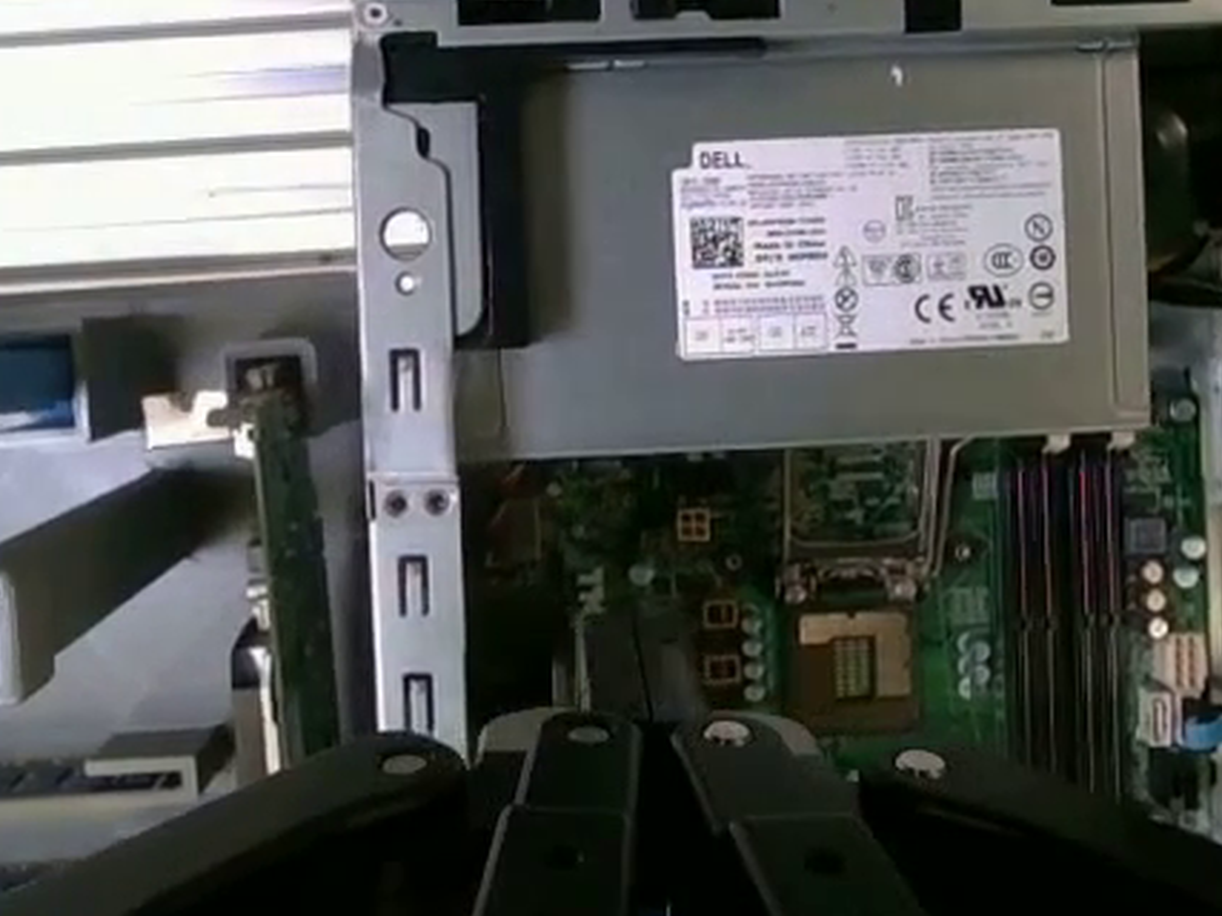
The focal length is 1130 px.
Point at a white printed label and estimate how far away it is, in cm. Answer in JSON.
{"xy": [822, 244], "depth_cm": 22.3}
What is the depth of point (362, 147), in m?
0.21
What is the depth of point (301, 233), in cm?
37.8
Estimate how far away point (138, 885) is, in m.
0.08
